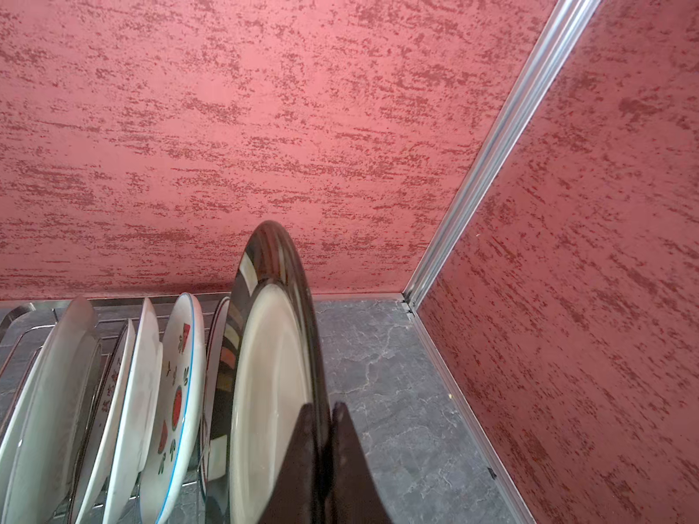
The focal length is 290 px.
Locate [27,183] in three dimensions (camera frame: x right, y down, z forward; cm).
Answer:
(-41.4, -9.5, 33.4)

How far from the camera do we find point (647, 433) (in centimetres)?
37.9

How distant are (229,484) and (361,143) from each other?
41.9cm

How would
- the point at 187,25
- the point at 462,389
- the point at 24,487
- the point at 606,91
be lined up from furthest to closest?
1. the point at 462,389
2. the point at 606,91
3. the point at 187,25
4. the point at 24,487

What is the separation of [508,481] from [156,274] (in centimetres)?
66.3

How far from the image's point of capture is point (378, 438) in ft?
1.480

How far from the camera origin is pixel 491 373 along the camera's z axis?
0.565m

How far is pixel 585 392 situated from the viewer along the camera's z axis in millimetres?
432

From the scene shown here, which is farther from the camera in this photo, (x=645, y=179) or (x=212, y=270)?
(x=212, y=270)

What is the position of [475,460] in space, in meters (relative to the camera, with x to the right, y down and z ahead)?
(0.187, 0.282, 0.477)

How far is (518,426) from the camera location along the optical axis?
0.518m

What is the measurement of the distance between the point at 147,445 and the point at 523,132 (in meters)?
0.632

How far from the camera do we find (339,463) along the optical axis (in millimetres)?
67

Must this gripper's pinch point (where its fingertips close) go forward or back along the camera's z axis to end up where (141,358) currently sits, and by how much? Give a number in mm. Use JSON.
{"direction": "forward", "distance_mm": 136}

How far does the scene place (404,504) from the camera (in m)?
0.402

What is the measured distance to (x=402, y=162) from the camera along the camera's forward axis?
0.504 m

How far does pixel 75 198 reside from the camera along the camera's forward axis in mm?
364

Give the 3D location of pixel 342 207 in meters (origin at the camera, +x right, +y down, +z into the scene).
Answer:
(-0.015, -0.091, 0.522)

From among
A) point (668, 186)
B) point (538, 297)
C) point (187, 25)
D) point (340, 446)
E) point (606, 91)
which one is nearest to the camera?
point (340, 446)

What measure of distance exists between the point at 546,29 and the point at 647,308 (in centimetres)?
36.9

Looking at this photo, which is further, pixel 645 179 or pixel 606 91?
pixel 606 91

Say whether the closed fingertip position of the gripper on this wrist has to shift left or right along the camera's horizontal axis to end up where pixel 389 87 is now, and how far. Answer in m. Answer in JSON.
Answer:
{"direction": "right", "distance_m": 0.065}

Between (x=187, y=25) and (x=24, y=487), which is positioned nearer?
(x=24, y=487)

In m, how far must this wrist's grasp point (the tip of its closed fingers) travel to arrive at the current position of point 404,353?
0.515

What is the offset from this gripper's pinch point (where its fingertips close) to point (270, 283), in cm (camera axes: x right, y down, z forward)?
(-3.2, -3.8, 6.2)

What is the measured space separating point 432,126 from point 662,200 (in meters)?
0.281

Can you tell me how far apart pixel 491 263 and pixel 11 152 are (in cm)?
71.8
